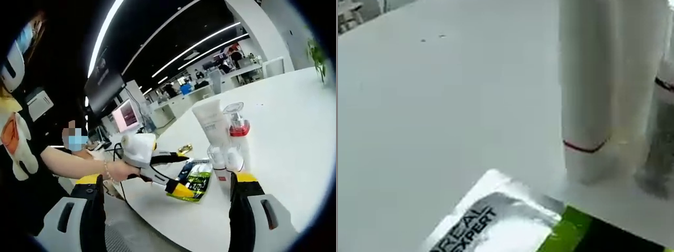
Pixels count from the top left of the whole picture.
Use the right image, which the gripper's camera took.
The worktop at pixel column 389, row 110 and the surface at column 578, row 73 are 25.0 cm apart.
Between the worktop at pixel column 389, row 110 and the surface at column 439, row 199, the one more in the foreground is the surface at column 439, row 199.
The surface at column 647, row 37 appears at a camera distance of 14.4 cm.
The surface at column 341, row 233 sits 17.7 cm from the camera.
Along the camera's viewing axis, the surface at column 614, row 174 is 18.2 cm out.
